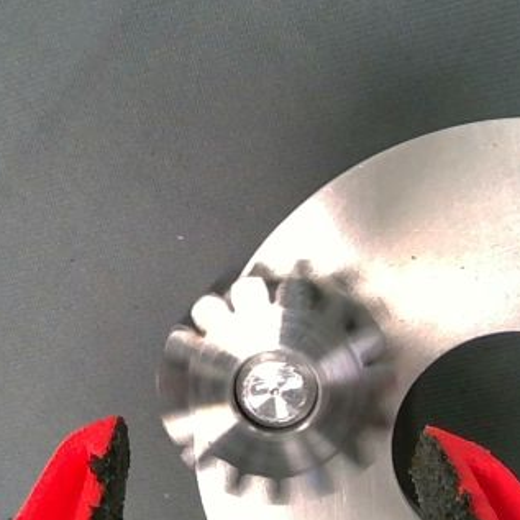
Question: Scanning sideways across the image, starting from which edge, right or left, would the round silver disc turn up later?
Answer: left

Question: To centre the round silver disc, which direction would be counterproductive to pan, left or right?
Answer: left

